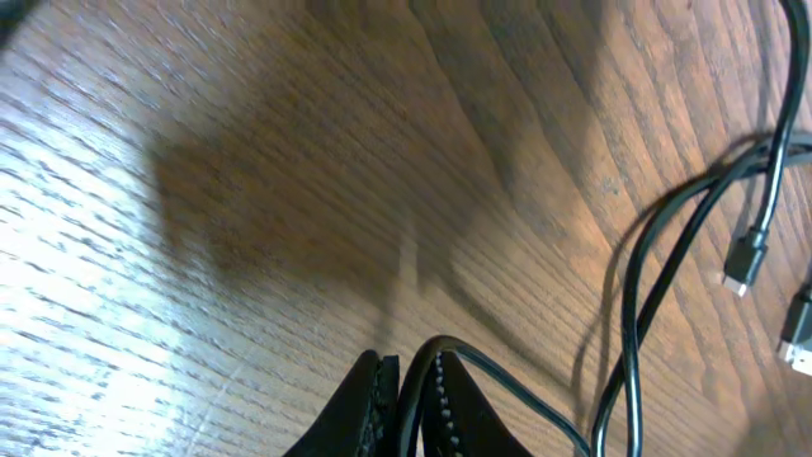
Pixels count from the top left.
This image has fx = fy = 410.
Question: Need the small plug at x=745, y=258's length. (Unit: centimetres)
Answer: 2.9 cm.

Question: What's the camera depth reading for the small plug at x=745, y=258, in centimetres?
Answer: 17.1 cm.

